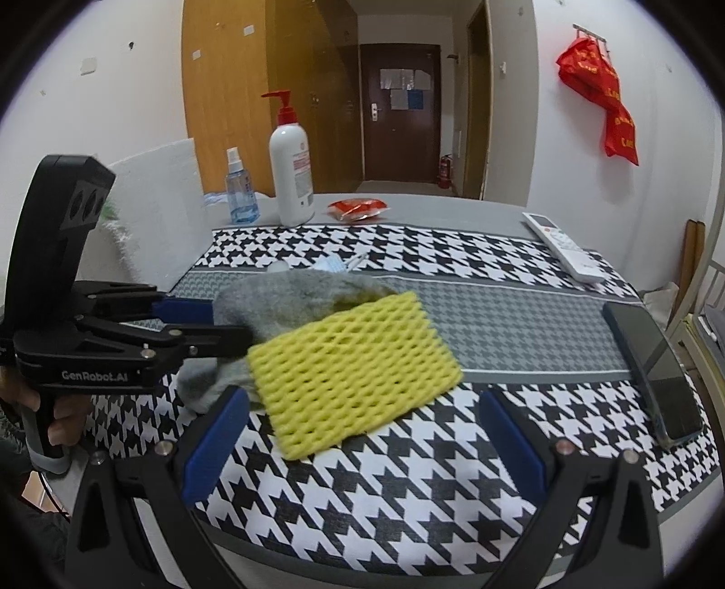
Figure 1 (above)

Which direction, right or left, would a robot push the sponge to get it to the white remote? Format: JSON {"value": "right"}
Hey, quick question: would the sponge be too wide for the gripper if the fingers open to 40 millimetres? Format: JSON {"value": true}
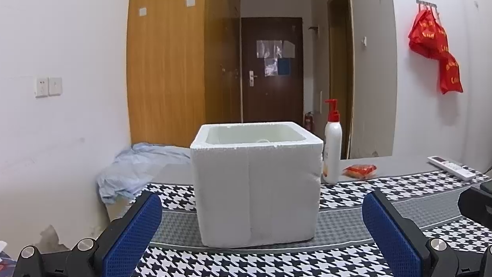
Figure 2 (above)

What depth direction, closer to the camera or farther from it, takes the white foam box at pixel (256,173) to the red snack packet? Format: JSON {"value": "farther"}
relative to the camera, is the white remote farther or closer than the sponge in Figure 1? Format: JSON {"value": "farther"}
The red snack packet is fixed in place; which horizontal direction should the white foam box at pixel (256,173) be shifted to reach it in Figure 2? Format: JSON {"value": "right"}
